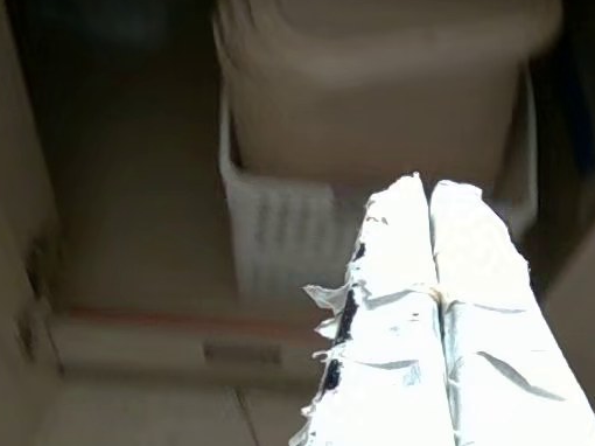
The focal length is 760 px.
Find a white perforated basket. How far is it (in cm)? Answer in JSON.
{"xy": [298, 217], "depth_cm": 62.2}
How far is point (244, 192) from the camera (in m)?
0.590
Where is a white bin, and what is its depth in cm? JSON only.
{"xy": [380, 33], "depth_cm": 52.0}
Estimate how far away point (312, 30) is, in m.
0.513
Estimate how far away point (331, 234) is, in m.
0.642
